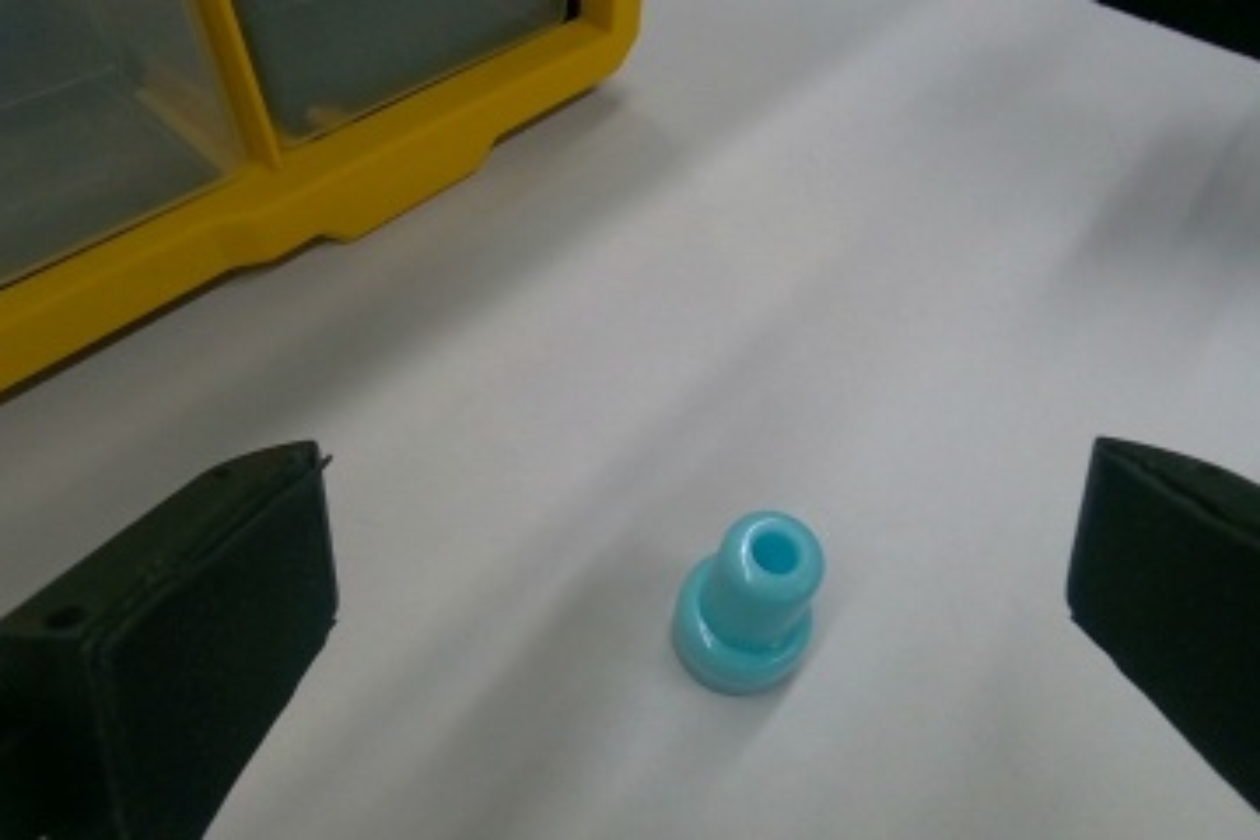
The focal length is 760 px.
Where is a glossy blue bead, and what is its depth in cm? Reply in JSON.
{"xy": [740, 624], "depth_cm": 13.2}
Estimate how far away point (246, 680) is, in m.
0.07
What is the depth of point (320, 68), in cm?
19.1
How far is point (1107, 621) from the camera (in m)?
0.08
